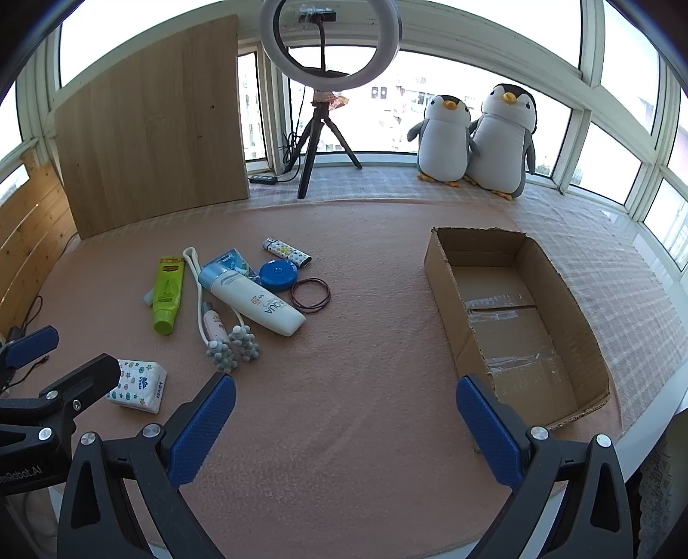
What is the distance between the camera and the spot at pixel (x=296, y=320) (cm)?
Approx. 28.0 centimetres

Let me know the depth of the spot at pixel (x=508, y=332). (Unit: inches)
Approx. 11.1 inches

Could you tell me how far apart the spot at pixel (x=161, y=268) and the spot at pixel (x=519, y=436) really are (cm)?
Approx. 44.1 centimetres

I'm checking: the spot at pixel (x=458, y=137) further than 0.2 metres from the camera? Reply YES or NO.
YES

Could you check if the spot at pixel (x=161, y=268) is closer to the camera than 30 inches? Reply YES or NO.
YES

